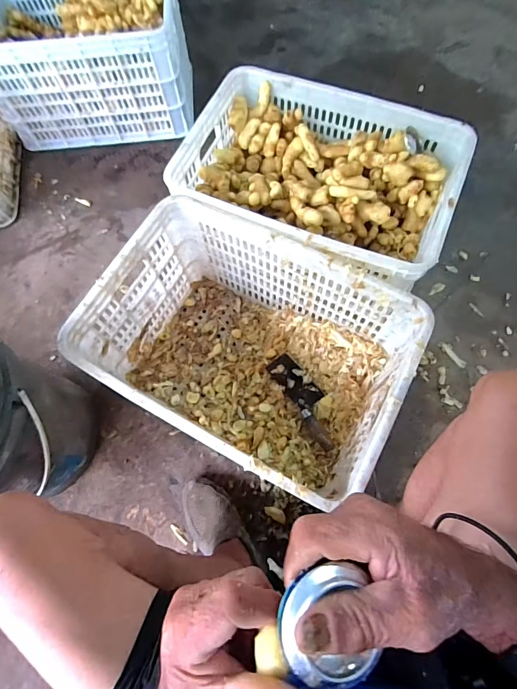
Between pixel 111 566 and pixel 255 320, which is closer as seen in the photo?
pixel 111 566

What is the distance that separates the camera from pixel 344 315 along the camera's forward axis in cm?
73.8

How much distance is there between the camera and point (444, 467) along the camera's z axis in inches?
17.82

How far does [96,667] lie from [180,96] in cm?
122.6

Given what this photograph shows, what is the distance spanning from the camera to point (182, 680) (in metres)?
0.21

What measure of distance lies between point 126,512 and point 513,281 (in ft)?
3.48

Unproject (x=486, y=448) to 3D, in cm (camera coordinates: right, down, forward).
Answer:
(24.7, 11.3, 39.4)

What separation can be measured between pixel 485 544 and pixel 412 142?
740 mm

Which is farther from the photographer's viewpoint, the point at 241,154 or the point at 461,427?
the point at 241,154

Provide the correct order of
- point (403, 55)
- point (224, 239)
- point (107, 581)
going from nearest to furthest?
point (107, 581) < point (224, 239) < point (403, 55)

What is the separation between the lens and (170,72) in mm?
960

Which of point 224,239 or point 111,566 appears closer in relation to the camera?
point 111,566

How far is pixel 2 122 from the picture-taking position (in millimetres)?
1067

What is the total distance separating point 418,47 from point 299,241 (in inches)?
46.06

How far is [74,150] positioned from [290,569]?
131.9cm

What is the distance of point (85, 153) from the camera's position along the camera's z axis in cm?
114.3

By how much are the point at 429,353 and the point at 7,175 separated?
125.5 centimetres

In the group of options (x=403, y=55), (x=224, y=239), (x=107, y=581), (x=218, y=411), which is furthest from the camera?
(x=403, y=55)

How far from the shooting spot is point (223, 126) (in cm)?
83.1

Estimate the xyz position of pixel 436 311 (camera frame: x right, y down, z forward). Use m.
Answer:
(0.435, -0.079, 0.888)

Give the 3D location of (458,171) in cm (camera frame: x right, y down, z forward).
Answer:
(37.8, -32.6, 68.8)

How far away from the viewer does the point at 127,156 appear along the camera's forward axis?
115.7 cm

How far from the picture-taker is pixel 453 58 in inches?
47.94
